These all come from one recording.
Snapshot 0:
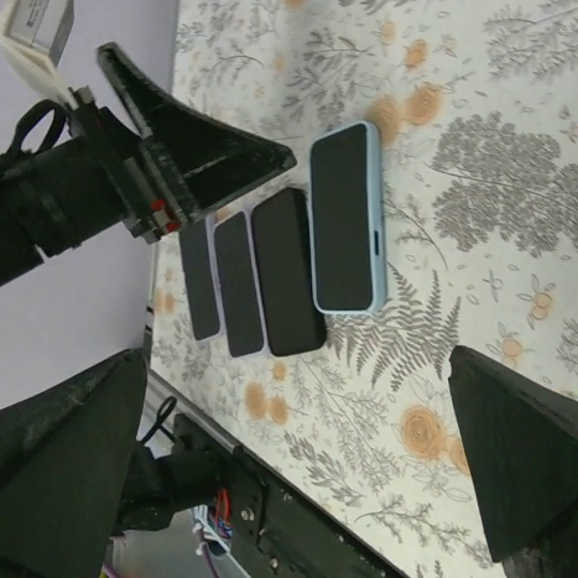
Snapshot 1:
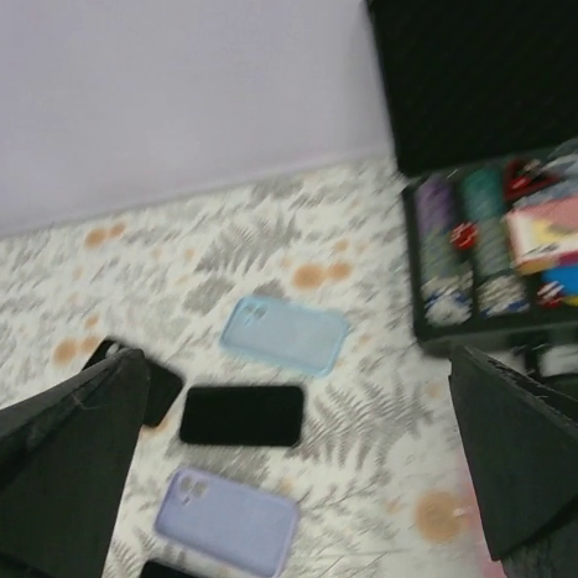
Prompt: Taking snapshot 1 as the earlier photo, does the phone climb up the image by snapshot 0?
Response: yes

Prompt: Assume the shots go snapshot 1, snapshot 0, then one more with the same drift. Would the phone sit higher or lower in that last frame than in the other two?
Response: higher

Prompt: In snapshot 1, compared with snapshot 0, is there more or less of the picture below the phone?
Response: less

